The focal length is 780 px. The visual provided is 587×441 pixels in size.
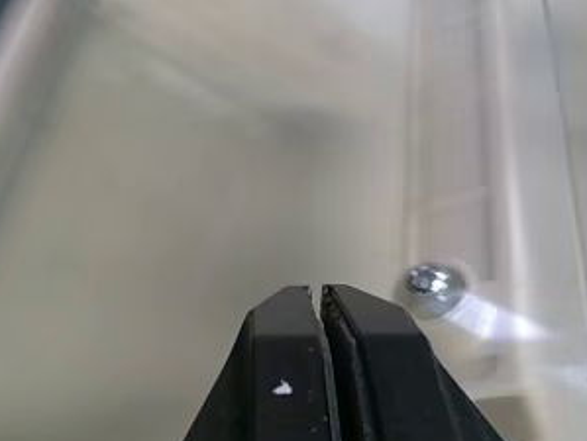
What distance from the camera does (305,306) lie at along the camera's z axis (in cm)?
8.7

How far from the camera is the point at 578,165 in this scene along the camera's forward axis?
24.9 cm

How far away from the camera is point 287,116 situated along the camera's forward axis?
0.853 feet

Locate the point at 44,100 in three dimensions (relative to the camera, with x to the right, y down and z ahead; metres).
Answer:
(-0.083, -0.040, 0.255)

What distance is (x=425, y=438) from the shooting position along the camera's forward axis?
6.6cm

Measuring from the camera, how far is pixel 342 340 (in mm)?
79

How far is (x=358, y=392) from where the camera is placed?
0.233 feet

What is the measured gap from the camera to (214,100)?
263 mm

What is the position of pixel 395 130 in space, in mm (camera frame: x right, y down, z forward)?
(33, -29, 257)

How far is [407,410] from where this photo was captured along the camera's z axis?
2.72 inches

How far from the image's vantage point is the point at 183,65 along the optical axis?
0.27 meters

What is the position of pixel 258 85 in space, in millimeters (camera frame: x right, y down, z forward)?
(-12, -46, 269)
